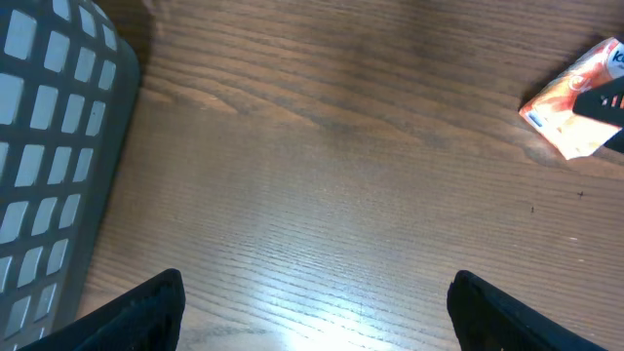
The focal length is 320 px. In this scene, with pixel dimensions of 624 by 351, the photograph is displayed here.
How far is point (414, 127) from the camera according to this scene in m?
0.27

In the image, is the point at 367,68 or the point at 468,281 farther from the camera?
the point at 367,68

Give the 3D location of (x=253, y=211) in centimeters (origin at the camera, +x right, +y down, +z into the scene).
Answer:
(-5.5, 3.0, 28.1)

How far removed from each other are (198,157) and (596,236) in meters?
0.34

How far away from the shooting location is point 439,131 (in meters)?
0.26

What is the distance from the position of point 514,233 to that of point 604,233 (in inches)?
2.67

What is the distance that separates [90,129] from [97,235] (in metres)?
0.11

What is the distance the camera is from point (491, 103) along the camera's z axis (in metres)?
0.26

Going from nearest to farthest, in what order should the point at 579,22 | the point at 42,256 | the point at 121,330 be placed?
the point at 121,330 < the point at 42,256 < the point at 579,22

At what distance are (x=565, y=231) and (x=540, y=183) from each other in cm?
4.3

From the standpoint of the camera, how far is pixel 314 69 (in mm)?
274

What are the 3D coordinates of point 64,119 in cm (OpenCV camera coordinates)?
(-16.6, -3.8, 20.8)

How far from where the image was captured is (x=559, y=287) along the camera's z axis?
252 millimetres

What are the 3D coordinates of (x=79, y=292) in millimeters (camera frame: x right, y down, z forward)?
(-217, 106, 289)

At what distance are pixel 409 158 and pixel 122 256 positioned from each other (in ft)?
0.91

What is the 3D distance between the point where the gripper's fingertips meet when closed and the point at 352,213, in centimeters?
17.9

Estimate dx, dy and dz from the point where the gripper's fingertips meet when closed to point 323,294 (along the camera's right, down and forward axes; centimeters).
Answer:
(0.8, 6.9, 17.9)

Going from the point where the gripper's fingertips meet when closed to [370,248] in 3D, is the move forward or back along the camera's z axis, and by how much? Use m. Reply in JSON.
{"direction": "forward", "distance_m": 0.174}

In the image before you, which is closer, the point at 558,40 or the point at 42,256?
the point at 42,256

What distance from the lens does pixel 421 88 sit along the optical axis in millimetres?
264

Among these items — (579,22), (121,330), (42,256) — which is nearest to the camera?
(121,330)

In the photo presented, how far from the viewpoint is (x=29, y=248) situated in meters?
0.21

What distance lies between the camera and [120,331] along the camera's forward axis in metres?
0.07

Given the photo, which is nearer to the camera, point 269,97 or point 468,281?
point 468,281

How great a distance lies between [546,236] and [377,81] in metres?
0.19

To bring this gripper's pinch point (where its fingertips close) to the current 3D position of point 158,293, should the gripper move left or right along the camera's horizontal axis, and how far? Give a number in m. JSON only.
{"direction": "left", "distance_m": 0.041}

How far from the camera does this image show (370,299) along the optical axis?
0.885ft
